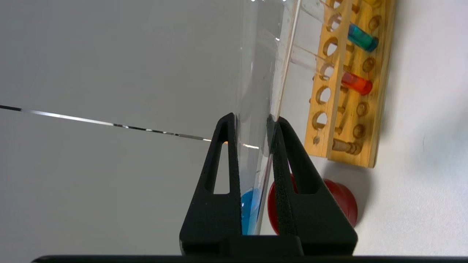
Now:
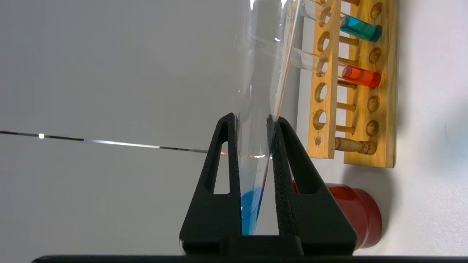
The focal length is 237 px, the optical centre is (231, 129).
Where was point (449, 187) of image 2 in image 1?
[420, 189]
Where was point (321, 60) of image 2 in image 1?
[326, 64]
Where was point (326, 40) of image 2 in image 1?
[331, 45]
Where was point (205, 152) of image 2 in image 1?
[190, 137]
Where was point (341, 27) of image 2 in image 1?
[347, 35]
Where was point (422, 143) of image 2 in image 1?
[401, 149]
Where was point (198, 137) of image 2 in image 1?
[184, 122]
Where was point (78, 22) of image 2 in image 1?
out of view
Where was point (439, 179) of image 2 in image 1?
[412, 181]
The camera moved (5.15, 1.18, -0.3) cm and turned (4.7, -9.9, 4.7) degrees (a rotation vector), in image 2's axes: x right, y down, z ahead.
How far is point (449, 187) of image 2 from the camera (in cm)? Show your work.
In image 1: (420, 189)
Lens distortion: small
Without the rotation = (420, 189) rotated by (-4.7, 9.9, -4.7) degrees = (511, 202)
Disparity in x = 511 - 449 = 62 px
Pixels from centre = 511 - 231 = 280 px
Depth = (focal length * move right - pixels from centre * move ahead) / disparity = (237 * 5.15 - 280 * (-0.3)) / 62 = (1220.55 - (-84)) / 62 = 1304.55 / 62 = 21.0 cm
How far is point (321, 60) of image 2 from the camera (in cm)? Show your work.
In image 1: (326, 64)
Lens distortion: small
Without the rotation = (326, 64) rotated by (-4.7, 9.9, -4.7) degrees = (369, 70)
Disparity in x = 369 - 321 = 48 px
Pixels from centre = 369 - 231 = 138 px
Depth = (focal length * move right - pixels from centre * move ahead) / disparity = (237 * 5.15 - 138 * (-0.3)) / 48 = (1220.55 - (-41.4)) / 48 = 1261.95 / 48 = 26.3 cm
